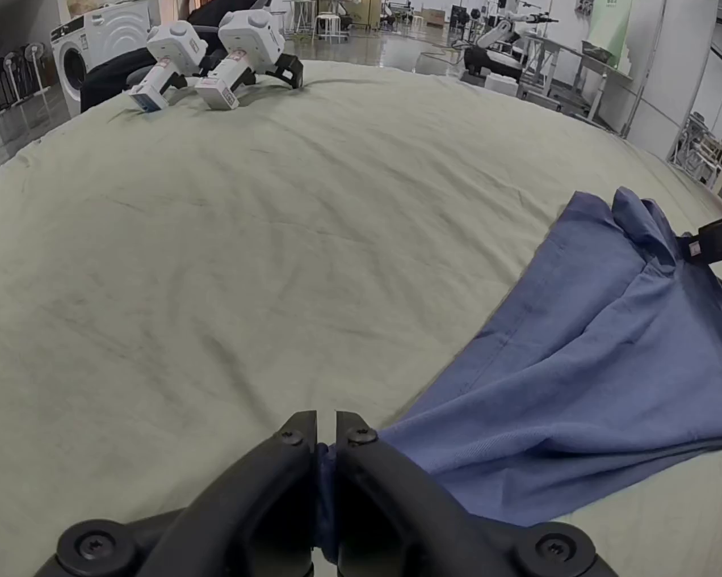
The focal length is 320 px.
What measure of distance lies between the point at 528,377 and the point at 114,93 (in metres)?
1.546

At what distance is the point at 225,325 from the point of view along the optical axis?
0.184m

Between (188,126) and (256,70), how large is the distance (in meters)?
0.228

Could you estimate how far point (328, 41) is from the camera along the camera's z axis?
3.966m

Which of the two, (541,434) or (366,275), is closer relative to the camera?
(541,434)

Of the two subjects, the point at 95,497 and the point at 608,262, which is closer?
the point at 95,497

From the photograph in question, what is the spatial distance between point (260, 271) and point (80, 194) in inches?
10.86

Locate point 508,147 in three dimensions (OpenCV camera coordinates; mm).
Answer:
(231, -213, 434)

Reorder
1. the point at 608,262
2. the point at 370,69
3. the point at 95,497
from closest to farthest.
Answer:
the point at 95,497
the point at 608,262
the point at 370,69

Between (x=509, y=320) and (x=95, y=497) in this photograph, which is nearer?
(x=95, y=497)

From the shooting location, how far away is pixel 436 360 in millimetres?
185

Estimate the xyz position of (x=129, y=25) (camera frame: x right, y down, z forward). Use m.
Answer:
(-1.469, -1.735, 1.238)

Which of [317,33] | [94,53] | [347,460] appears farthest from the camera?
[317,33]

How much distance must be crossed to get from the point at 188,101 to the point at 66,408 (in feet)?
1.921

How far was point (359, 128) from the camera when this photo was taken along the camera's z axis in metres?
0.408

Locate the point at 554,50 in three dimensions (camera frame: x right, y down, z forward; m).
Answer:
(2.296, -2.642, 2.567)

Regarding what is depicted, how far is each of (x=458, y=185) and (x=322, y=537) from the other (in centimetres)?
33.0

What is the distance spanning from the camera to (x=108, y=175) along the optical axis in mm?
294

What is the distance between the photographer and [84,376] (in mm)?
144

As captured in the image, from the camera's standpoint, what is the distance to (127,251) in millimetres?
215

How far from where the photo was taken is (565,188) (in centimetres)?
37.0

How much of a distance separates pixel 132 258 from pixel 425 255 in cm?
23.3

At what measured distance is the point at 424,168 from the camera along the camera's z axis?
1.126 feet
